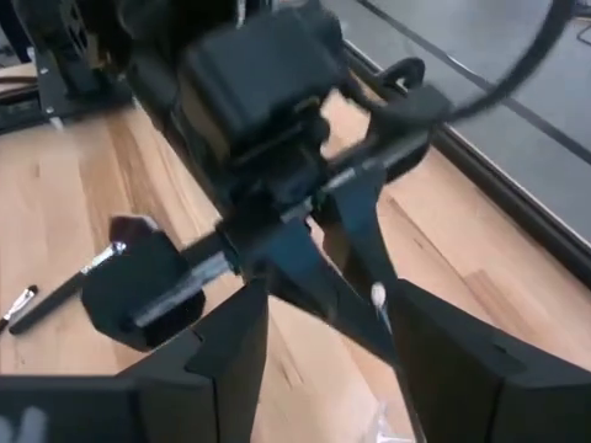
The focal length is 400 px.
**which one is more distant the surface at (80, 108) or the surface at (310, 106)**
The surface at (80, 108).

**Which of the surface at (430, 238) and the surface at (145, 75) is the camera farther from?**
The surface at (430, 238).

**Quick one: how much further out is the surface at (163, 271) than the surface at (495, 421)?**
9.4 cm.

**depth from camera for the surface at (264, 71)**
13.0 cm.

**Please determine how far apart the surface at (163, 271) and the surface at (310, 106) are.**
8.4 cm.

